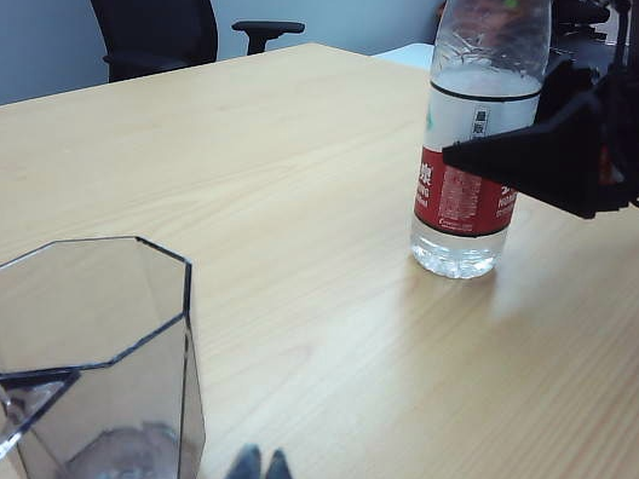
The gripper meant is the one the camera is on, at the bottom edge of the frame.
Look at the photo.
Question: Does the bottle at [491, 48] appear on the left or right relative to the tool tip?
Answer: right

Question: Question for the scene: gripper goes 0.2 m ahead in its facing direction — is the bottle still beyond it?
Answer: Yes

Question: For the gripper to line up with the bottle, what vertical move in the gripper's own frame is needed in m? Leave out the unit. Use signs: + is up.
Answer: +0.030

